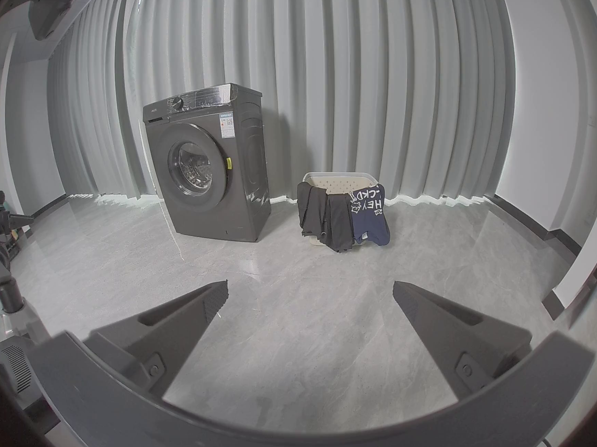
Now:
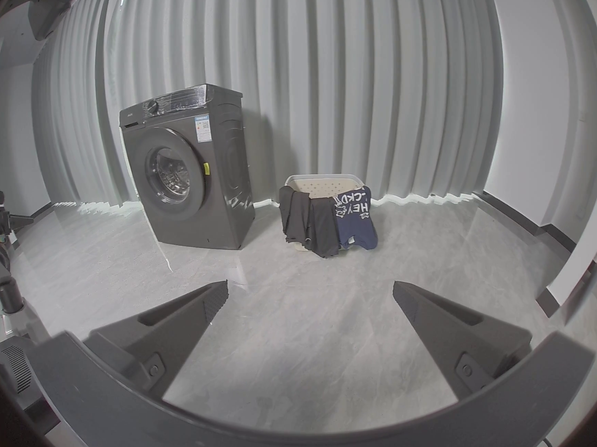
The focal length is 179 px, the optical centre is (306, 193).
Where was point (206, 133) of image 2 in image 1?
[230, 129]
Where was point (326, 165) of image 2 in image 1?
[341, 164]
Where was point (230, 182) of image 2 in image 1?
[250, 177]
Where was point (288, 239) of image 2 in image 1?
[304, 233]
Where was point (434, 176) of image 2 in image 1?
[446, 178]
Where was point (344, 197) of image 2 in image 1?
[359, 194]
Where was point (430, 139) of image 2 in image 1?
[443, 141]
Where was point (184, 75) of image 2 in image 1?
[203, 74]
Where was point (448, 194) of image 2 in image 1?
[459, 196]
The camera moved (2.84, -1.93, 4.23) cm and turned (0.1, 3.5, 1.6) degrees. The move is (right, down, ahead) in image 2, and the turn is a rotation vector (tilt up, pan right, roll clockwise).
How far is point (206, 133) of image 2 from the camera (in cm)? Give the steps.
In image 1: (230, 129)
Lens distortion: too large to triangulate
Estimated depth ≈ 66.5 cm
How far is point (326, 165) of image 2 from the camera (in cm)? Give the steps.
In image 1: (341, 164)
Lens distortion: small
With the camera's turn undone = (341, 164) rotated by (-0.1, -3.5, -1.6) degrees = (329, 164)
Parallax in x = 329 - 326 = 3 px, too small to triangulate
Estimated depth ≈ 130.0 cm
